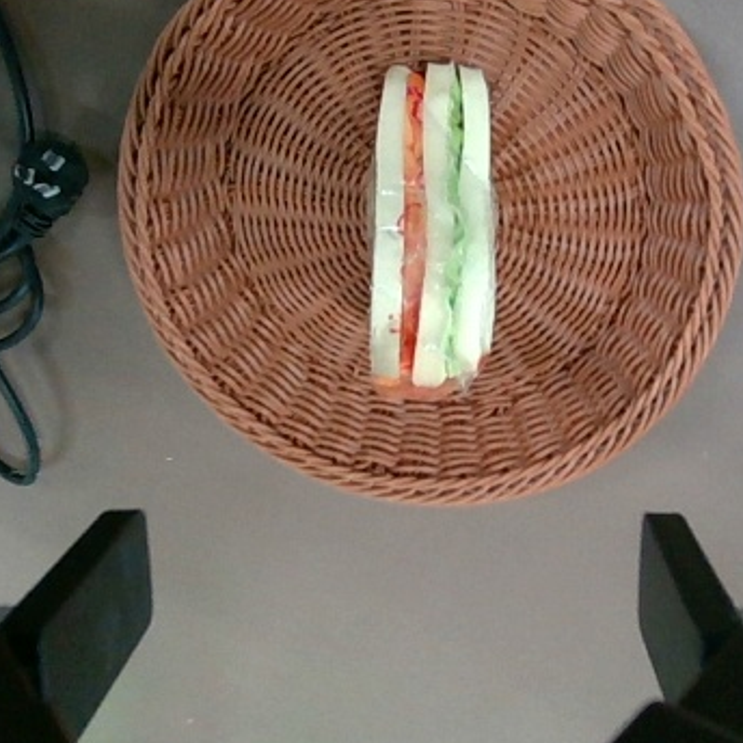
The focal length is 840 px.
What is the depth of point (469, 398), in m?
0.46
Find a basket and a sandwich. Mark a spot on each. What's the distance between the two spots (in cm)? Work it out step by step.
Basket: at (631, 93), depth ≈ 39.2 cm
Sandwich: at (435, 227), depth ≈ 35.5 cm
Offset across the image ≈ 11.1 cm
Depth offset = 39.2 − 35.5 = 3.7 cm
Straight-line distance = √(offset across the image² + depth offset²) = √(11.1² + 3.7²) = 11.7 cm
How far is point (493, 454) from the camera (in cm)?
44.1
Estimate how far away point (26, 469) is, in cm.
51.6
